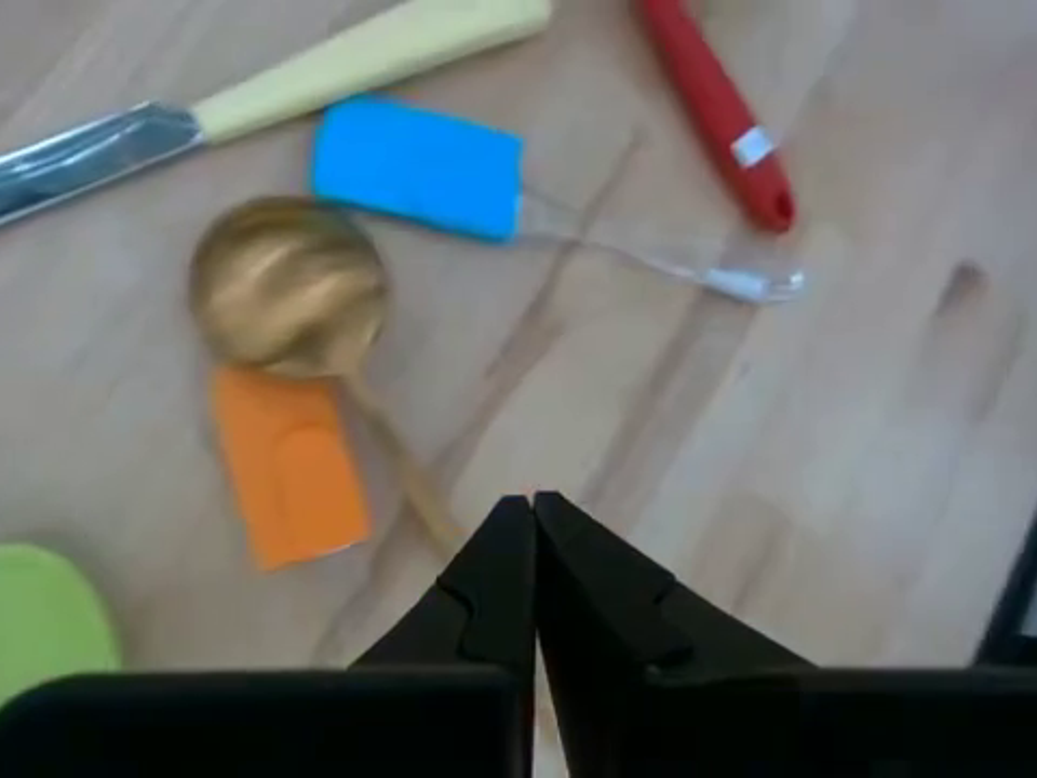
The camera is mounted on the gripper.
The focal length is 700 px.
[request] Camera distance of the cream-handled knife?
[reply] about 6.9 inches
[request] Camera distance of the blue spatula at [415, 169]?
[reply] about 7.8 inches
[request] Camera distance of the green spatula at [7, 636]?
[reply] about 6.3 inches
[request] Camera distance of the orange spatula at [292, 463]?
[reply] about 7.4 inches
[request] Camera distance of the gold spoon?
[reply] about 7.4 inches
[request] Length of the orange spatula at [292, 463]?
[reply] about 2.0 inches
